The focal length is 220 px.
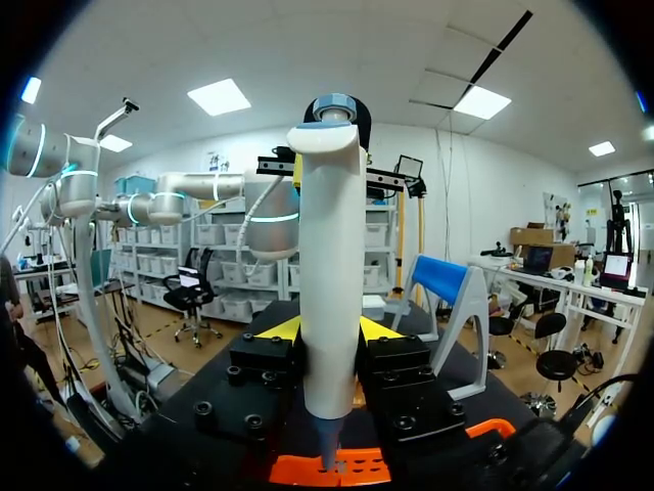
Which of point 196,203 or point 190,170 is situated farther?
point 190,170

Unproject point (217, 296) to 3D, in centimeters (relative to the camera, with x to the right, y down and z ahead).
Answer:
(-138.1, 69.5, 228.7)

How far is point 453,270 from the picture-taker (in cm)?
35.0

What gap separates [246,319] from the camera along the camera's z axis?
2178 millimetres

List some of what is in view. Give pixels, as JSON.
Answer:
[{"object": "upright white plastic pipette", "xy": [332, 235]}]

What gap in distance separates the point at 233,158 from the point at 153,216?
254.2 cm

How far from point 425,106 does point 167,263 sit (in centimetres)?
384.6

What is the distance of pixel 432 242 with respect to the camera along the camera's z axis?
2585 mm

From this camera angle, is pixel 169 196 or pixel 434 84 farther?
pixel 434 84

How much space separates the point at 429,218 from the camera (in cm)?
259.1

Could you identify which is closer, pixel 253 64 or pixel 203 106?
pixel 253 64

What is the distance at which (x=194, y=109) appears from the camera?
1965 millimetres

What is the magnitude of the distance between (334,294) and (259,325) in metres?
0.72

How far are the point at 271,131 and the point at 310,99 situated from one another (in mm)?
848

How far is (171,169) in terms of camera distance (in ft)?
9.17

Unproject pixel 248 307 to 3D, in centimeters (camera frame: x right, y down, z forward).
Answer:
(-92.6, 77.1, 221.4)

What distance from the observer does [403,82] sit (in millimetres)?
1692

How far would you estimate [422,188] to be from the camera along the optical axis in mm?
2080
